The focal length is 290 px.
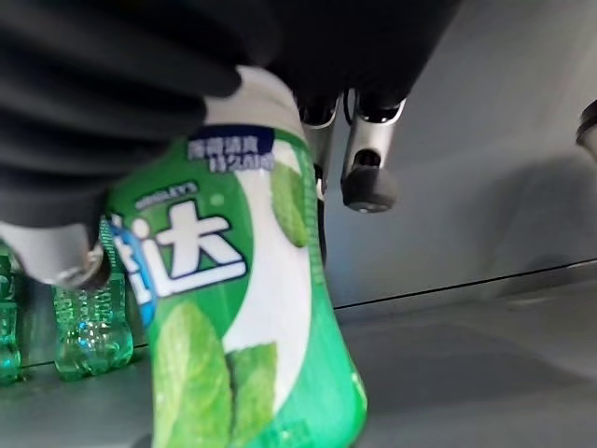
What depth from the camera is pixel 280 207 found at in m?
0.065

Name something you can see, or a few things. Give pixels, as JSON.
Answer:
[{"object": "green-and-white container", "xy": [246, 317]}]

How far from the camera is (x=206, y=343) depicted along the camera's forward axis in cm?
6.0

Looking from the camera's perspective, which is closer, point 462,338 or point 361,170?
point 361,170

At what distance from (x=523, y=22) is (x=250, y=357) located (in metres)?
0.395

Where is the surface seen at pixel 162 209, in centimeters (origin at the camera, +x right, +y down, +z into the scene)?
(-2.6, -0.6, 6.3)

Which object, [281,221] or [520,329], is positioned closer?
[281,221]

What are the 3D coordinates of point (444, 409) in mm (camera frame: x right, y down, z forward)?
(52, 56, 96)

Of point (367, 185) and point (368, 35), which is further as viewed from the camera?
point (367, 185)

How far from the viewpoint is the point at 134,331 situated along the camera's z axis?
0.271 m

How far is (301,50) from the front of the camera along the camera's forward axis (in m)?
0.064

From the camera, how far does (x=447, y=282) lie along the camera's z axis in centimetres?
26.0

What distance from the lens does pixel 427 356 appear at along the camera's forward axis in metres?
0.144

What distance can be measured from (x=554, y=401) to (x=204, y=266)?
0.366ft

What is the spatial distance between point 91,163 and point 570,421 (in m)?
0.132

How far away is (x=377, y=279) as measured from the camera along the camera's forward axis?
27.2 cm

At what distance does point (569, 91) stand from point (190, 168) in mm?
365

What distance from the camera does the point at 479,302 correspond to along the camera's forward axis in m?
0.238
